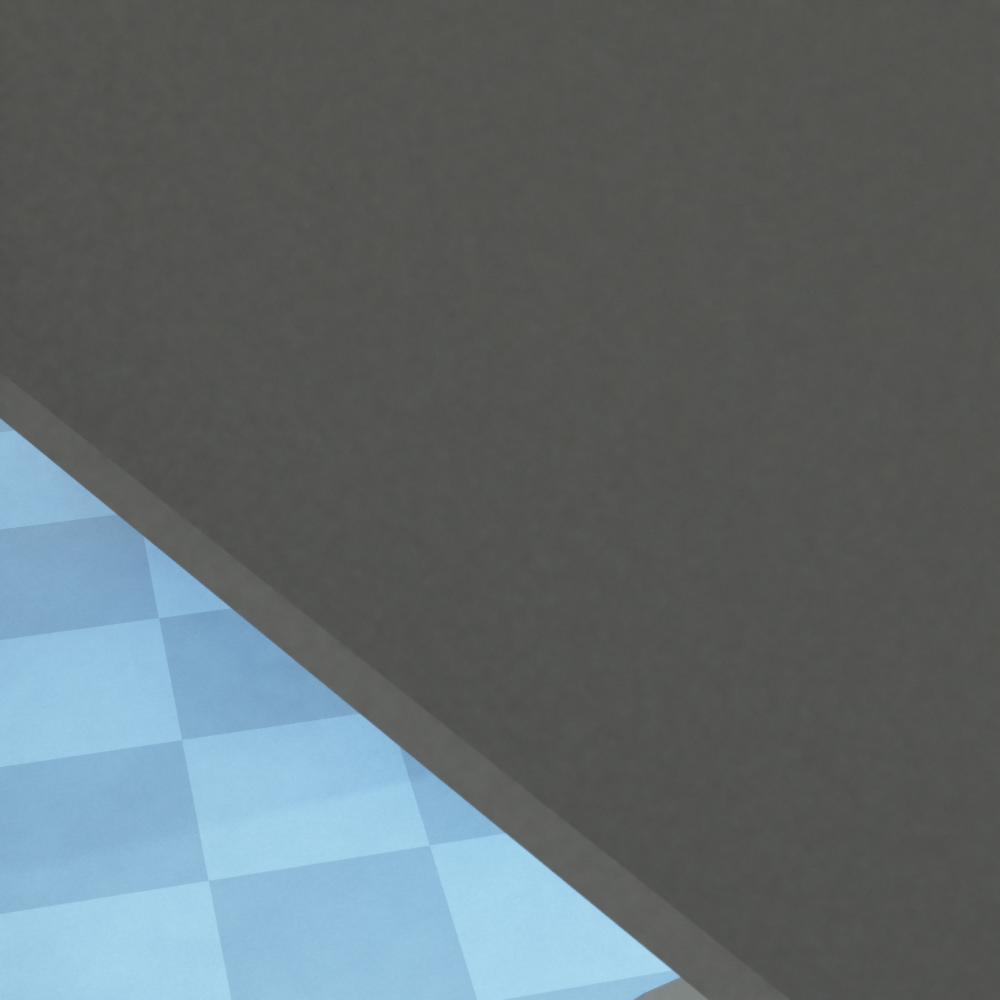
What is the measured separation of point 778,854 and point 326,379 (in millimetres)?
87

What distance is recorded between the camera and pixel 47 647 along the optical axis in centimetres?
52.5

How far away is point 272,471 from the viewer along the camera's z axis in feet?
1.070

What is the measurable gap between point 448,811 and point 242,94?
0.712ft

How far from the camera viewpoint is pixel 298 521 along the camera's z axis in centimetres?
32.5

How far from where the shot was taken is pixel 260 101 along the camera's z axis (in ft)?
0.961

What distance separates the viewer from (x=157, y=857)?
468mm

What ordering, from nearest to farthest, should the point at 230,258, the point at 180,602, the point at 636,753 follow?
the point at 636,753
the point at 230,258
the point at 180,602

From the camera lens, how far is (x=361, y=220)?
284 millimetres

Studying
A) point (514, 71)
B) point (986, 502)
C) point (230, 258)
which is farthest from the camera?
point (230, 258)

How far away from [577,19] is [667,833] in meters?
0.098

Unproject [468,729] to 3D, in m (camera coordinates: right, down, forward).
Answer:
(-0.004, 0.030, 0.309)

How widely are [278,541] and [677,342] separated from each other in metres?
0.103

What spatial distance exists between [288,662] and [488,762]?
0.216 m

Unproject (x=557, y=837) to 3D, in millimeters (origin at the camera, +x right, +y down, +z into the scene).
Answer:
(7, 43, 302)

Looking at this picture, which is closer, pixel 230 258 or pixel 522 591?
pixel 522 591

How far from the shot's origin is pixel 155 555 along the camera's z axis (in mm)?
554

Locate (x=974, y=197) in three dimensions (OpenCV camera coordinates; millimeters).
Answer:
(41, -26, 204)

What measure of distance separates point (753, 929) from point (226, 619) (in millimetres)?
277

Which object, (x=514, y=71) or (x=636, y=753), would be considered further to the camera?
(x=636, y=753)

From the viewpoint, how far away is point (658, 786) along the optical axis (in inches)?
10.93

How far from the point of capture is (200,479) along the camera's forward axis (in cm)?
34.5

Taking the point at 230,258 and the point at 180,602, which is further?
the point at 180,602
